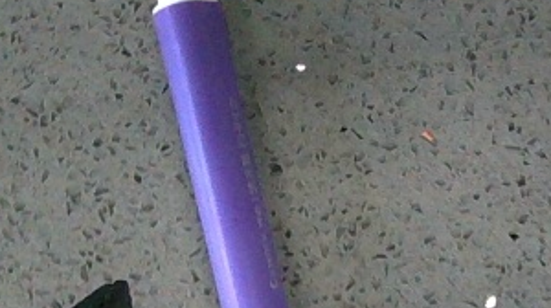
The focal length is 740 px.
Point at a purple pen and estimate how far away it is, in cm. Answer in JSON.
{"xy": [186, 15], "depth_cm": 16.7}
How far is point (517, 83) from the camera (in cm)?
18.5
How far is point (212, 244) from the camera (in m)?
0.17
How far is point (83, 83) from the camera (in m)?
0.18
